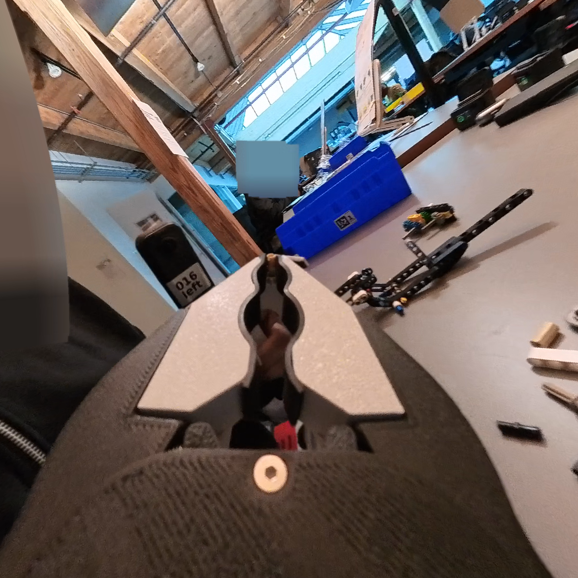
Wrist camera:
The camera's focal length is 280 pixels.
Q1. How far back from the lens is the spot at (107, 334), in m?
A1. roughly 0.282 m

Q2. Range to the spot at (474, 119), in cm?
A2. roughly 64.8 cm

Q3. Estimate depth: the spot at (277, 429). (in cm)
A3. roughly 26.7 cm

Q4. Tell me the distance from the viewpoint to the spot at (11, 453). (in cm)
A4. roughly 15.7 cm

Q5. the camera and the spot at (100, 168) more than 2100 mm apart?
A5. yes

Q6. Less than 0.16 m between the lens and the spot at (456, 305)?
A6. no

